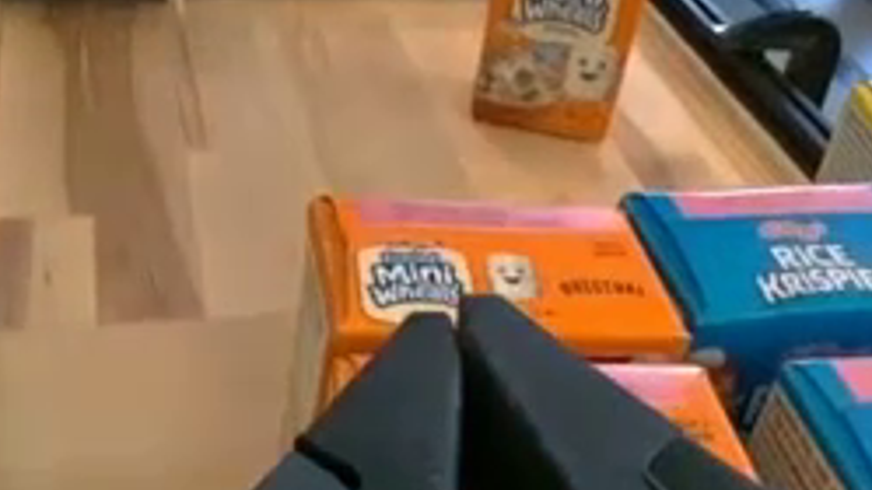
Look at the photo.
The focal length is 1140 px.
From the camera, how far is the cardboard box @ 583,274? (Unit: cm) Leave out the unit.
23.4
